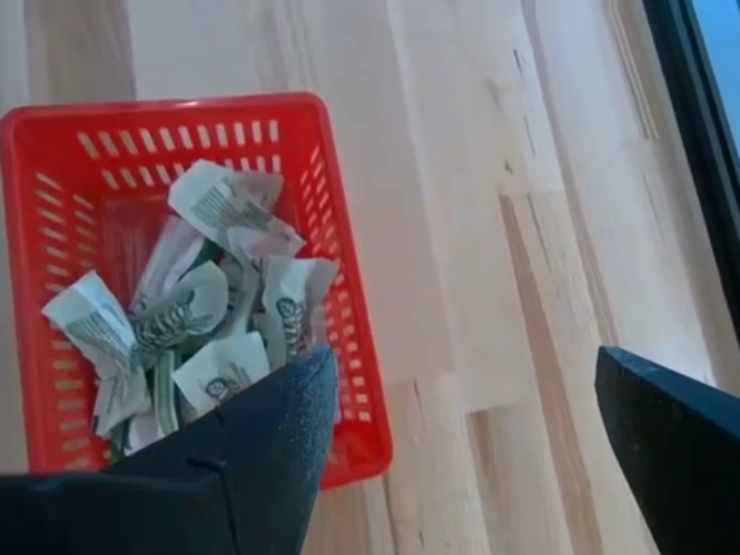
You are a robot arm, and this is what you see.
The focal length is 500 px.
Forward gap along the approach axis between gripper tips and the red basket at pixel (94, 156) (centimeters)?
10.8
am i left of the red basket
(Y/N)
N.
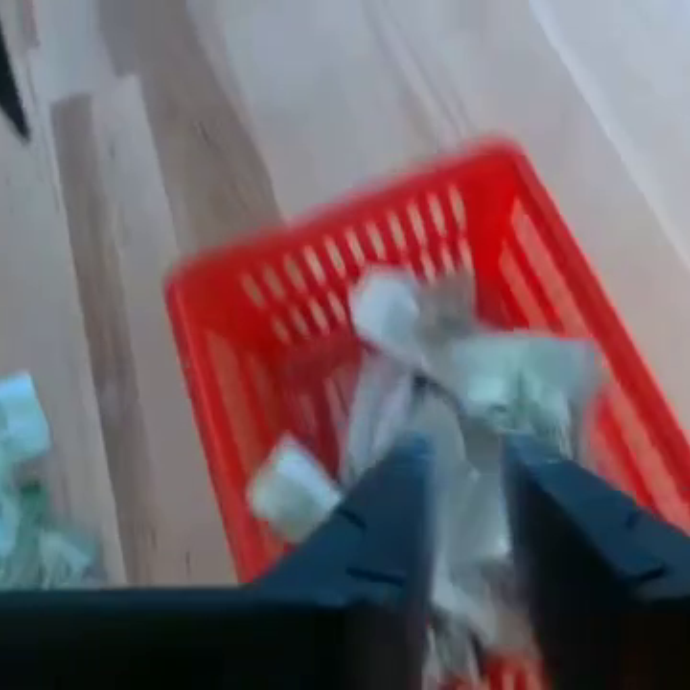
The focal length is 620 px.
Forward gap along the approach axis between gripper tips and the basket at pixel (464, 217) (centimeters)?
10.9
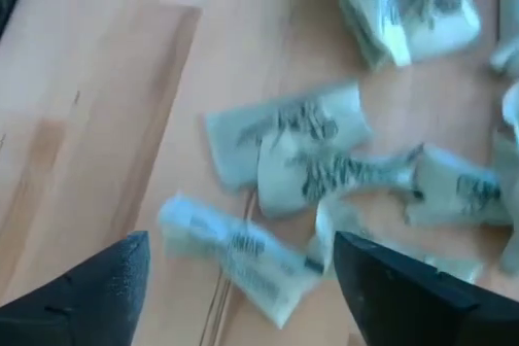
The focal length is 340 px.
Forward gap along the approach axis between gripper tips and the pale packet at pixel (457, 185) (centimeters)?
1.4
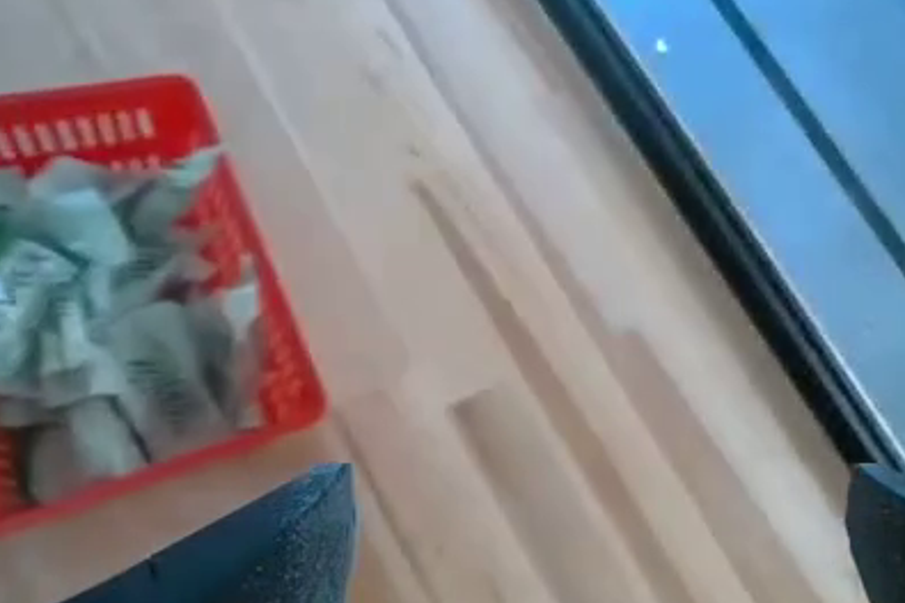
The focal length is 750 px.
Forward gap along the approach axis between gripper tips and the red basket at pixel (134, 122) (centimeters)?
21.1
